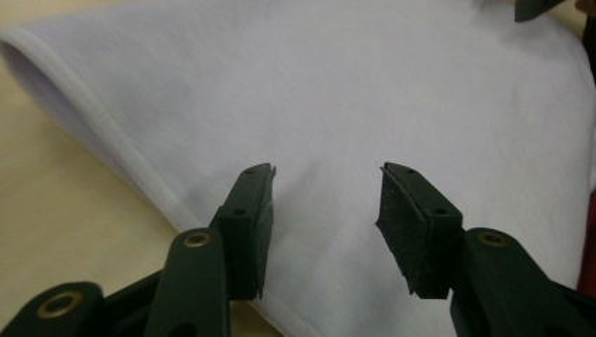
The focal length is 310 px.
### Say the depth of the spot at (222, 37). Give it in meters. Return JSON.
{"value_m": 0.194}

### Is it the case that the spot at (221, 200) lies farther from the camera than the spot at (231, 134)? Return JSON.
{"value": false}

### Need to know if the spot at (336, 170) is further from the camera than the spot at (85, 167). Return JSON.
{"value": true}

